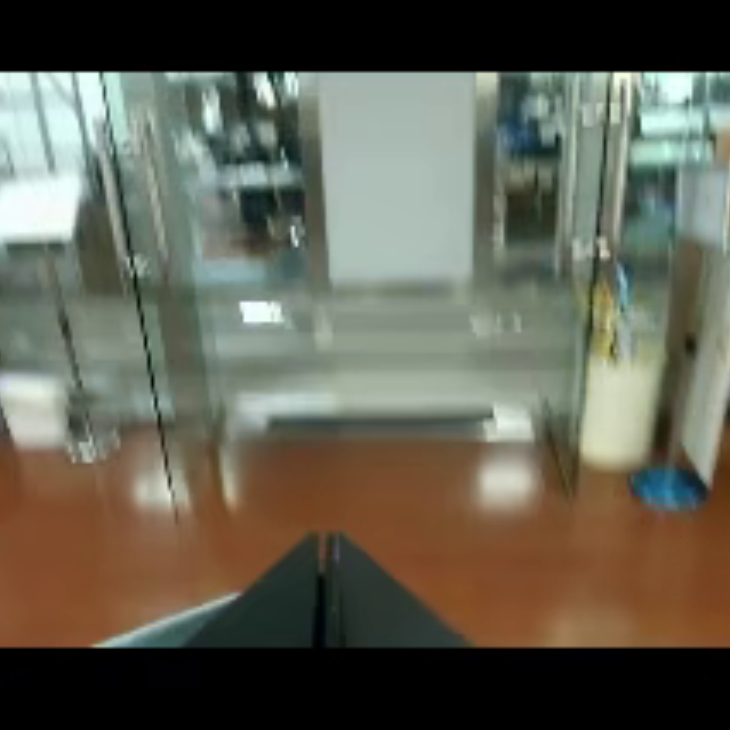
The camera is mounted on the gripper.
- How far apart are point [265, 601] and point [289, 587] in real space, point to point? I need it in millimeters. Tell me briefly.
- Looks like 9 millimetres.
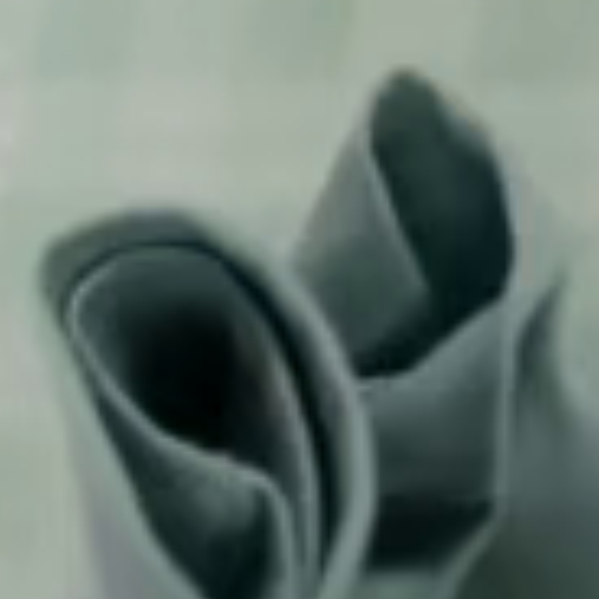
- How far apart are point [3, 524] and point [498, 159] in real space, point to point? I need it in millimeters. Tell me briefly.
- Looks like 184 millimetres.
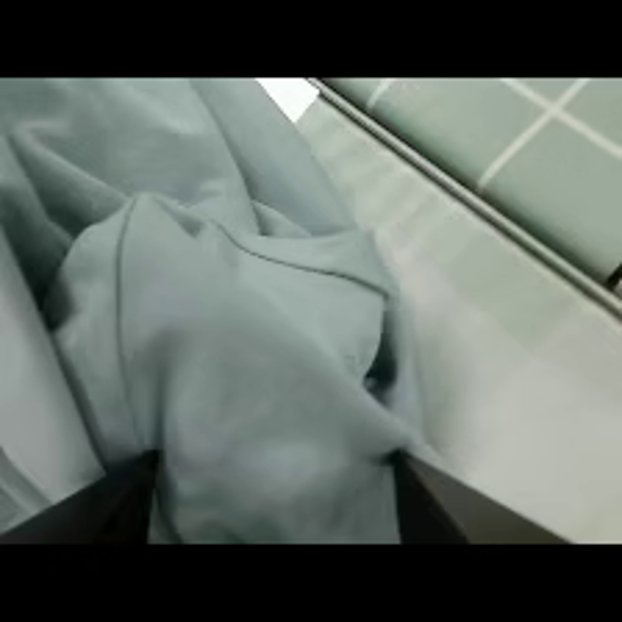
- How far apart are point [606, 412] and point [520, 448] in real space, point to point? I need it in millimeters. Tell me briefly.
- Looks like 26 millimetres.
